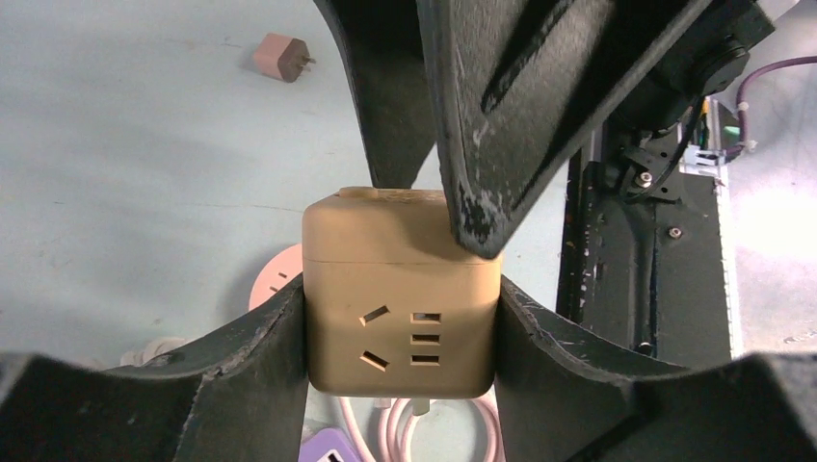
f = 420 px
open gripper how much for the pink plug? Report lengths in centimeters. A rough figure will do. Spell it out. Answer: Five centimetres
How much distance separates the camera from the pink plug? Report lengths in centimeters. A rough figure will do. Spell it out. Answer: Forty-three centimetres
